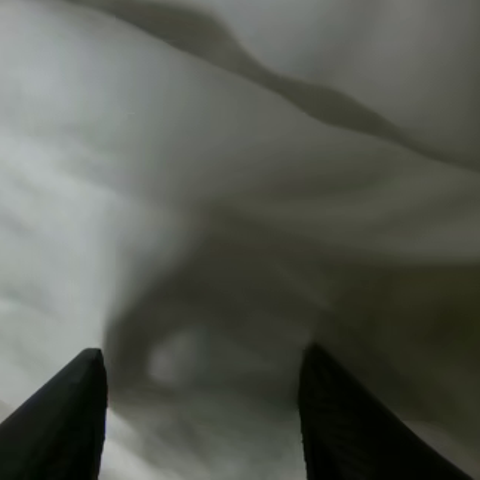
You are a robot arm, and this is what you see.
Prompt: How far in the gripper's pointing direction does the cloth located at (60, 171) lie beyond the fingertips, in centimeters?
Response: 2cm

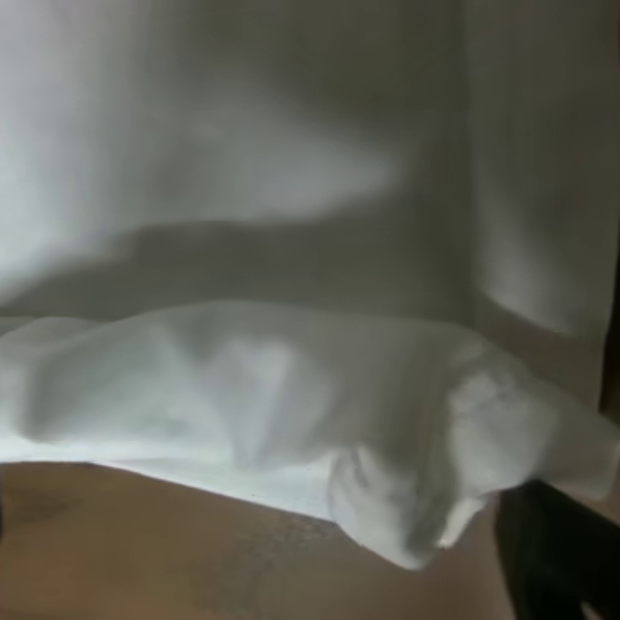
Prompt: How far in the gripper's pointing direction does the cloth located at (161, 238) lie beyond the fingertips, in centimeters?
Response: 3cm

